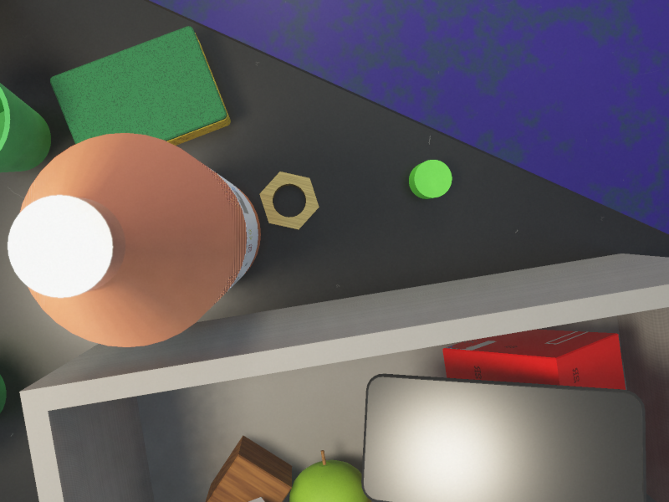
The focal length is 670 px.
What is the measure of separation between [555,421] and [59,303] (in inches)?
10.46

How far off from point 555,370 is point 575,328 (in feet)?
0.433

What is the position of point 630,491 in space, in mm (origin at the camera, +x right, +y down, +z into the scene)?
(155, 126, 352)

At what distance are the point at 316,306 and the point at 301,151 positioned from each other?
4.65 inches

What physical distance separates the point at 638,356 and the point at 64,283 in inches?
17.24

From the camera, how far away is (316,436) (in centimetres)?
51.5

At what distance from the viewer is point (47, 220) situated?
19.7cm

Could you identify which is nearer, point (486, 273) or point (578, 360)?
point (578, 360)

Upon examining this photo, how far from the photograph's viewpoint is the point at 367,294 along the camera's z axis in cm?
51.5

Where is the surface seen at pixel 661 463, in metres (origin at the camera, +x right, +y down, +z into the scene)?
(0.240, 0.156, 0.492)

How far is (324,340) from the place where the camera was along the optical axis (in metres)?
0.348

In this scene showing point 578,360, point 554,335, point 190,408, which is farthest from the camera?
point 190,408

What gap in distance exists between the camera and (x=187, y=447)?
0.510m

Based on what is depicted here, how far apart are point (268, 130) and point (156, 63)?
9.3 centimetres

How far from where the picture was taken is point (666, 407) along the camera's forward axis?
1.550 feet

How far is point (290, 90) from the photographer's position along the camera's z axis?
0.507m

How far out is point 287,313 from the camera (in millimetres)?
479

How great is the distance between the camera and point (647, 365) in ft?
1.609

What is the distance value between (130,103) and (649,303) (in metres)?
0.353

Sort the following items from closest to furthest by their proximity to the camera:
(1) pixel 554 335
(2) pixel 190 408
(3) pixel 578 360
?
(3) pixel 578 360
(1) pixel 554 335
(2) pixel 190 408

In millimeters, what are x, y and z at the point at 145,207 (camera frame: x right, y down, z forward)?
(-66, -15, 233)

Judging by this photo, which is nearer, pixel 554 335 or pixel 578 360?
pixel 578 360

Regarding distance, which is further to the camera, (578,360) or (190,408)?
(190,408)
